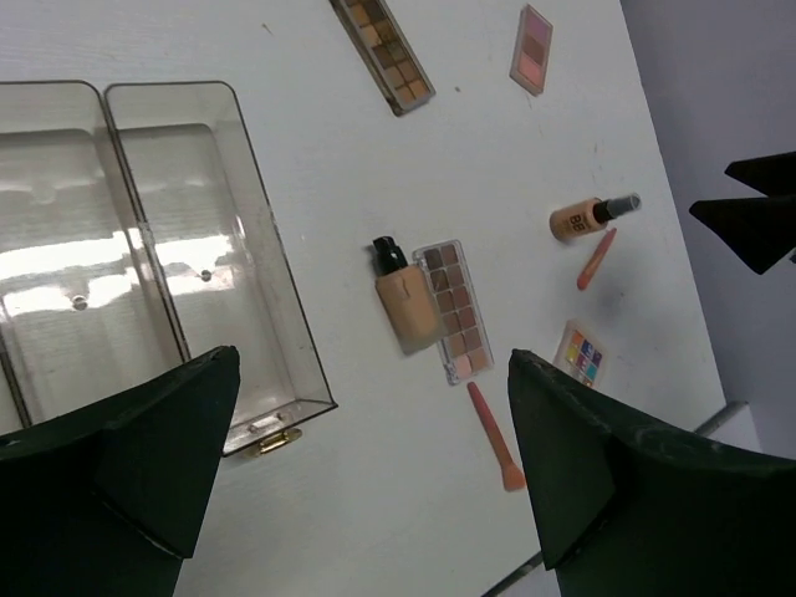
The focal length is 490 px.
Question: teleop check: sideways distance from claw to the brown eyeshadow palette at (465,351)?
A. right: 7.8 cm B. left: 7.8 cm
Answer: A

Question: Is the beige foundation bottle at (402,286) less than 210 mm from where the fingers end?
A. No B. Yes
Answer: A

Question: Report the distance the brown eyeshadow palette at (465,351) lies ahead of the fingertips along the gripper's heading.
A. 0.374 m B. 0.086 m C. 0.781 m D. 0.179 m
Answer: D

